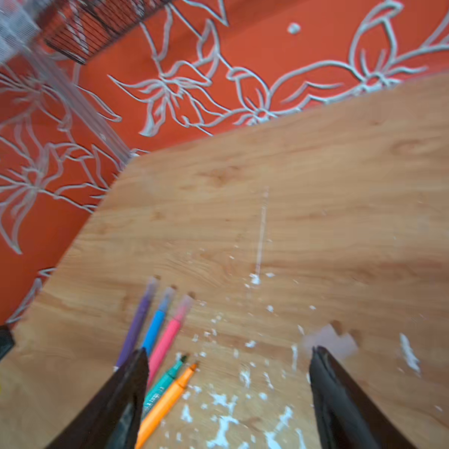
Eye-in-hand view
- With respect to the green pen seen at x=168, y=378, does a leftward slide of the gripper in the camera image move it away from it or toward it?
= toward it
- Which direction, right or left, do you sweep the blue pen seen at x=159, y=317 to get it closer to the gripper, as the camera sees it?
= right
